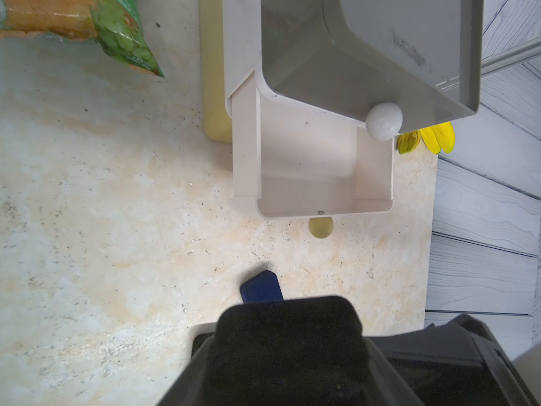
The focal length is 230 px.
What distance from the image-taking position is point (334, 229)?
0.418 m

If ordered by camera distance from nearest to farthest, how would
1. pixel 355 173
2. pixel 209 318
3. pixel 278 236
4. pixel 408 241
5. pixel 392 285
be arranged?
pixel 209 318 < pixel 355 173 < pixel 278 236 < pixel 392 285 < pixel 408 241

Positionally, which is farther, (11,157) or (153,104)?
(153,104)

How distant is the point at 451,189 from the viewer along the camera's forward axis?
2.084 ft

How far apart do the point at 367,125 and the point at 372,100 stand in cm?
2.0

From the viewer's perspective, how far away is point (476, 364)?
0.093 metres

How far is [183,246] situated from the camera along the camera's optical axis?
275 millimetres

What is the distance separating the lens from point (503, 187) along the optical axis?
22.12 inches

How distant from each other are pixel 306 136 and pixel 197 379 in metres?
0.241

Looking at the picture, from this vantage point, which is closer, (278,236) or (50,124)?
(50,124)

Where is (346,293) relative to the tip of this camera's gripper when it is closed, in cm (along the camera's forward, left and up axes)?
(34.7, -14.9, -11.5)

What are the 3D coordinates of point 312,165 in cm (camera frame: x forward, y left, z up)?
(27.3, -5.2, 4.1)

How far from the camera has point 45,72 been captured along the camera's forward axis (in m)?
0.214

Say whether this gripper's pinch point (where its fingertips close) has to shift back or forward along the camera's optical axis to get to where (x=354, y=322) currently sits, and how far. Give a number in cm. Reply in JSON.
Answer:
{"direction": "back", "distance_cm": 2.3}

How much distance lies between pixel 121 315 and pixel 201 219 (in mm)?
124

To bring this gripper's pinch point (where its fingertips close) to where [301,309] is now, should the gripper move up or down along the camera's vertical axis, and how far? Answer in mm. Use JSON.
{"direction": "up", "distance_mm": 22}

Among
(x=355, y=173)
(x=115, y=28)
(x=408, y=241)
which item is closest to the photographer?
(x=115, y=28)

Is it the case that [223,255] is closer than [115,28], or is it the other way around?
[115,28]

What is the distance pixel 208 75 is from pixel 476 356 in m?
0.313

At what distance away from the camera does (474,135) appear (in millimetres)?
610

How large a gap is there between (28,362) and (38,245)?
0.318ft

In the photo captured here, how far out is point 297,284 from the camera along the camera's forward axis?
1.213ft

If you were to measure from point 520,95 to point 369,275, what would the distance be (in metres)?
0.585

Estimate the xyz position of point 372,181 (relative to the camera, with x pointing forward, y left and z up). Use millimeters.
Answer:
(296, -136, 26)

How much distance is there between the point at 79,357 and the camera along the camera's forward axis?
0.729ft

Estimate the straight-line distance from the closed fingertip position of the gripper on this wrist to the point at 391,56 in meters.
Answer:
0.159

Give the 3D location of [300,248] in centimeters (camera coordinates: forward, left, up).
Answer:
(37.4, -5.2, -7.2)
